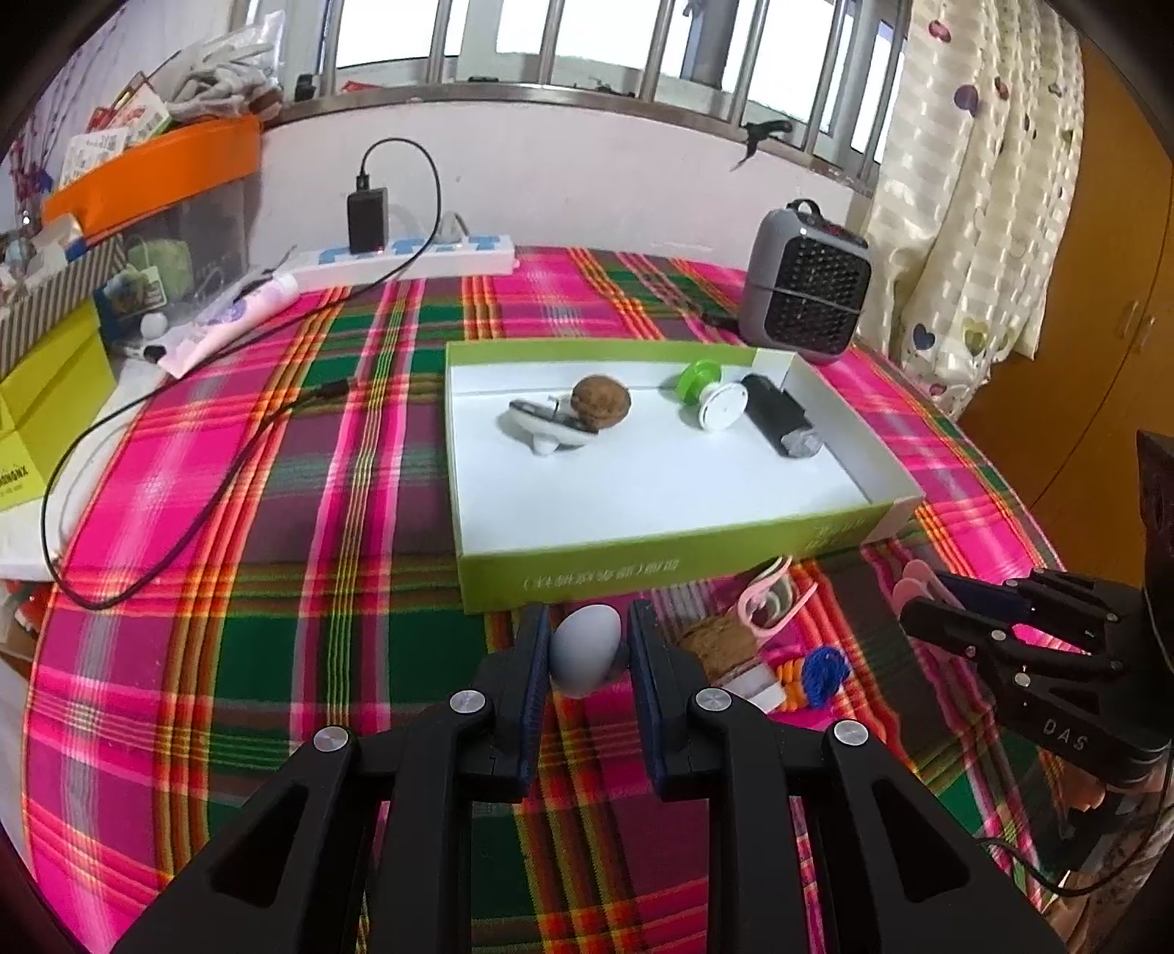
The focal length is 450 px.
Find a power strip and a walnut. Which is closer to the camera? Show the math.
Power strip: pixel (483, 253), depth ≈ 38.7 cm
Walnut: pixel (601, 402), depth ≈ 23.2 cm
Compare the depths: 23.2 < 38.7
Answer: walnut
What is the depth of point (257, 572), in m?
0.15
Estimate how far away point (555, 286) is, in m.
0.40
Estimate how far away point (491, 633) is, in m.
0.16
